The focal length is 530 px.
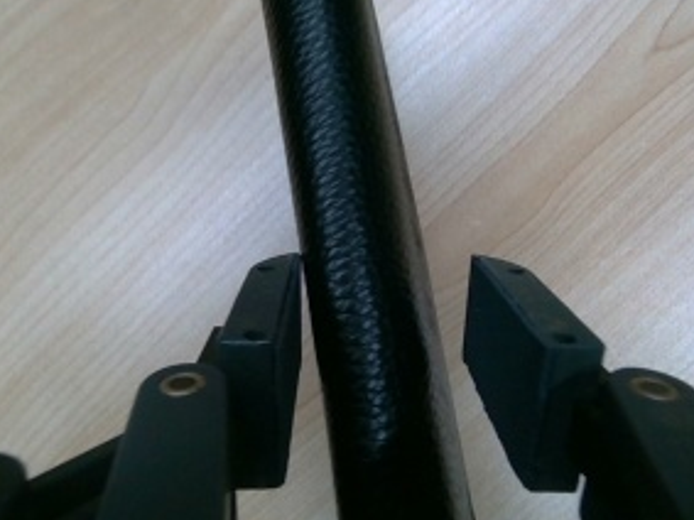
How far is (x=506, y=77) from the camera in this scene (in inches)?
7.51

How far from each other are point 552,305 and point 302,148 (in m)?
0.052

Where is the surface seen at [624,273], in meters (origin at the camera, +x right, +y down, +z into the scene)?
(0.090, 0.004, 0.175)

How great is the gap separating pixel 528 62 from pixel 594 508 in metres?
0.161

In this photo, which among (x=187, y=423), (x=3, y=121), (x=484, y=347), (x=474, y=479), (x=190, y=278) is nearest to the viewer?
(x=187, y=423)

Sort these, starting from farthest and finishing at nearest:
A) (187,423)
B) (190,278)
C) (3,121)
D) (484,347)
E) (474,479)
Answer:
(3,121) → (190,278) → (474,479) → (484,347) → (187,423)

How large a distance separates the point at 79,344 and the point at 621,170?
205 mm

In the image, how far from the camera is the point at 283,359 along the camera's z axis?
8.0 centimetres

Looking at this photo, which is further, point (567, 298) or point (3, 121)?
point (3, 121)

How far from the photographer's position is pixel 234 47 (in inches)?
8.22

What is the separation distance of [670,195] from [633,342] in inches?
1.97

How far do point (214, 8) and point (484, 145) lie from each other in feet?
0.395

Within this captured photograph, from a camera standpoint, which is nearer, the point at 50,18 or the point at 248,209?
the point at 248,209

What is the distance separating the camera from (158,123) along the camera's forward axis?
0.686 feet

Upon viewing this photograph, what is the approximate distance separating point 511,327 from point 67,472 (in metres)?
0.067

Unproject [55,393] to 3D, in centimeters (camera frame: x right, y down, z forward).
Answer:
(-11.2, 5.1, 19.9)

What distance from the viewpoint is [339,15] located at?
4.09 inches

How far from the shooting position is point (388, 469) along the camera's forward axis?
0.083 m

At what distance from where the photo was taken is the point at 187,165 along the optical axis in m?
0.205

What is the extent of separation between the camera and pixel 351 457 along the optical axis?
0.278 feet

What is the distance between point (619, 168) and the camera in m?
0.180

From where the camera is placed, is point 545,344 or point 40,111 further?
point 40,111

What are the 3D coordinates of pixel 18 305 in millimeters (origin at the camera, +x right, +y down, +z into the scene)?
(-131, 18, 207)
